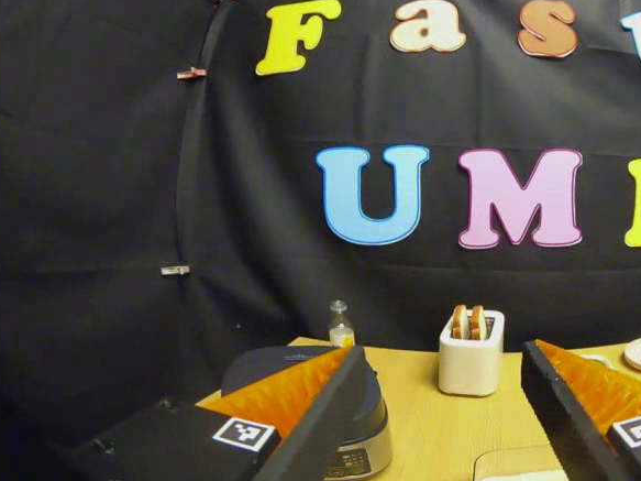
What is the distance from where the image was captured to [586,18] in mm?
660

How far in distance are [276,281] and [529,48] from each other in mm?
1137

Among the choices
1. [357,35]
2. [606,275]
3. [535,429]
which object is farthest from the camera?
[357,35]

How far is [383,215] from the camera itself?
98.5cm

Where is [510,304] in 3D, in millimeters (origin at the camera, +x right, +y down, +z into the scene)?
(513, 221, 868)

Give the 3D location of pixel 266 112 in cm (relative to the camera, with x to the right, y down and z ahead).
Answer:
(-20.0, -45.7, 108.9)

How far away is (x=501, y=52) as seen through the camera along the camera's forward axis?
803 mm

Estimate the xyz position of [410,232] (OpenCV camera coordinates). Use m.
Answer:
(0.251, -0.023, 0.960)

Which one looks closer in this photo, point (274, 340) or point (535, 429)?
point (535, 429)

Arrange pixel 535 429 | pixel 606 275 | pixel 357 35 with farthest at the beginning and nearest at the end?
1. pixel 357 35
2. pixel 606 275
3. pixel 535 429

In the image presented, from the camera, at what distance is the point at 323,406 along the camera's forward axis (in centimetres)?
10.9

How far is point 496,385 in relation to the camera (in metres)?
0.640

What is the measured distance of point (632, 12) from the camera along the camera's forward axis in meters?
0.567

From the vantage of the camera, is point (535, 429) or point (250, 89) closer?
point (535, 429)

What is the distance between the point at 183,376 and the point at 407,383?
776mm

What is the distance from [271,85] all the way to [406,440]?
1158mm

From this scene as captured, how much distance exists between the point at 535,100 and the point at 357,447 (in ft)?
3.351

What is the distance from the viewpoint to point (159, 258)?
1.092 meters

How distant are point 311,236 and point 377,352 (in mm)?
429

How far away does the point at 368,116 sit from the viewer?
0.977 metres

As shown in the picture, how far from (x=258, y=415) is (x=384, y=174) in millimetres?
938

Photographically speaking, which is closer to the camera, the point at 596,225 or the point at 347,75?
the point at 596,225

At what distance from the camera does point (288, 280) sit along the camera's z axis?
108.4 cm
